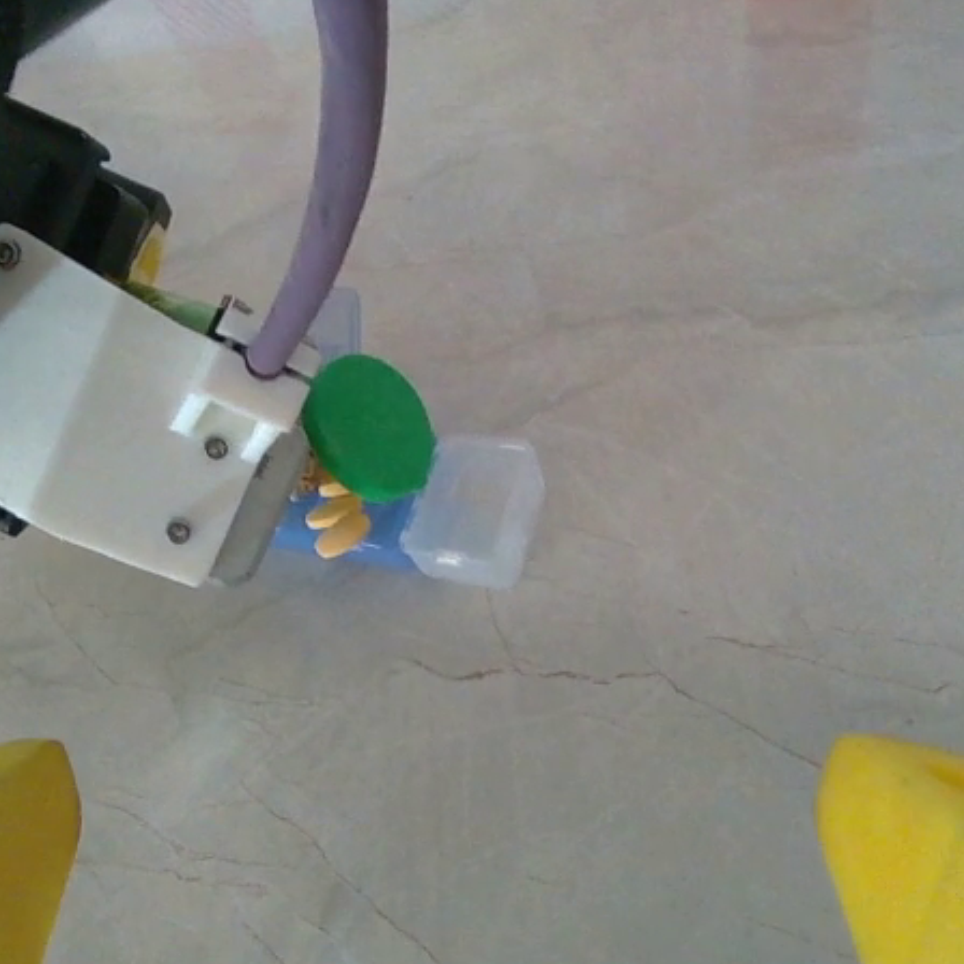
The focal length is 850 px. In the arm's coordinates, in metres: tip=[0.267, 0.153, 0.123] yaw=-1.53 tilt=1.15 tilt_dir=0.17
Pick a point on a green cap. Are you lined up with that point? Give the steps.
Green cap: pixel (369, 427)
Going straight down, the gripper lands at: (593, 949)
Gap right in the image ≈ -0.034 m
Gap up in the image ≈ 0.107 m
Image right, in the arm's axes = (cos(yaw), sin(yaw)) = (cos(-1.53), sin(-1.53)) = (0.041, -0.999)
Image up, in the arm's axes = (-sin(yaw), cos(yaw)) = (0.999, 0.041)
Move = gap right * image right + gap up * image up = -0.034 * (0.041, -0.999) + 0.107 * (0.999, 0.041) = (0.105, 0.038) m
Target = tip + move = (0.267, 0.153) + (0.105, 0.038) = (0.372, 0.191) m
Distance to move = sqrt(0.105^2 + 0.038^2) = 0.112 m
Lined up (within 0.02 m)? 0.112 >= 0.02, so no
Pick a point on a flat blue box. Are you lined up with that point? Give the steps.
Flat blue box: pixel (360, 543)
Going straight down, the gripper lands at: (593, 949)
Gap right in the image ≈ -0.050 m
Gap up in the image ≈ 0.100 m
Image right, in the arm's axes = (cos(yaw), sin(yaw)) = (cos(-1.53), sin(-1.53)) = (0.041, -0.999)
Image up, in the arm's axes = (-sin(yaw), cos(yaw)) = (0.999, 0.041)
Move = gap right * image right + gap up * image up = -0.050 * (0.041, -0.999) + 0.100 * (0.999, 0.041) = (0.098, 0.054) m
Target = tip + move = (0.267, 0.153) + (0.098, 0.054) = (0.365, 0.207) m
Distance to move = sqrt(0.098^2 + 0.054^2) = 0.112 m
Lined up (within 0.02 m)? 0.112 >= 0.02, so no
